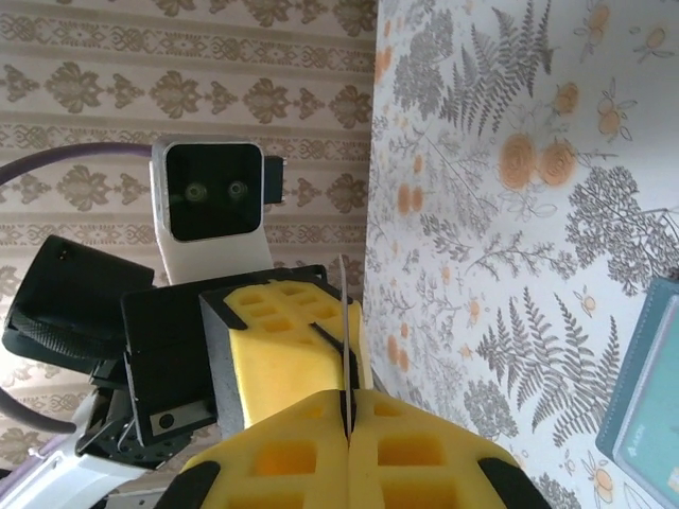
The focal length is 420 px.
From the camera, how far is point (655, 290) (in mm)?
194

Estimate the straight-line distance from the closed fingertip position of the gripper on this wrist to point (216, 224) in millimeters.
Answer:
118

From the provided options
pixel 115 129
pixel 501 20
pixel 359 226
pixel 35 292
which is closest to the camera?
pixel 35 292

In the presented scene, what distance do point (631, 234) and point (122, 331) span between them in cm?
27.7

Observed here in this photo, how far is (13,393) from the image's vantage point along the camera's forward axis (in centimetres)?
66.0

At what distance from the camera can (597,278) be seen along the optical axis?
235 millimetres

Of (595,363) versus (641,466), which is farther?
(595,363)

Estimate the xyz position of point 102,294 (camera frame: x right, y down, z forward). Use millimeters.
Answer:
(-130, 22, 222)

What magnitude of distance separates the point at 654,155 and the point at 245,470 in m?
0.233

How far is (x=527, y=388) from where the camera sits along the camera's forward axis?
295 mm

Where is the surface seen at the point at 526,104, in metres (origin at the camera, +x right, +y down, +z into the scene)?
(0.130, -0.106, 0.291)

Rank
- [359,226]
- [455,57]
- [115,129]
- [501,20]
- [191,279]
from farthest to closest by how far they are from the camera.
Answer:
[359,226]
[115,129]
[455,57]
[501,20]
[191,279]

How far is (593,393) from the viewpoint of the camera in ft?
0.784

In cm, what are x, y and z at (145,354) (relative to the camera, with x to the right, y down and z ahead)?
(-7.9, 4.0, 16.5)

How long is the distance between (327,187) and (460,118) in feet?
1.148

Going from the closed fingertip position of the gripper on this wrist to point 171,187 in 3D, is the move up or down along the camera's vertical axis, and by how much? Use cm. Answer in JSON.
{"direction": "up", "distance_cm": 6.3}

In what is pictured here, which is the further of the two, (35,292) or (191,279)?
(35,292)

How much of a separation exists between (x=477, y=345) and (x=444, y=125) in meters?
0.212

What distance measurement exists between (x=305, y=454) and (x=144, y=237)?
655 millimetres

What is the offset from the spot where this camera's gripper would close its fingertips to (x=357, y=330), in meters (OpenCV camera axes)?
(0.004, -0.010, 0.044)

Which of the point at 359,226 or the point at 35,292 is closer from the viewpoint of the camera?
the point at 35,292

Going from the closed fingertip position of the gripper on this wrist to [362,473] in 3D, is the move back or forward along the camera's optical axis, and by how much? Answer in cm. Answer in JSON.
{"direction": "back", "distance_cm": 3.4}

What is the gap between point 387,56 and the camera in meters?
0.557

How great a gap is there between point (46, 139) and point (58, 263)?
1.620 feet

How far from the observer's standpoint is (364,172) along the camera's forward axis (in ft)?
2.324

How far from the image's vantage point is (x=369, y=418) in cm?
7.6

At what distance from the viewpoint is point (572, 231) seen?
0.828 ft
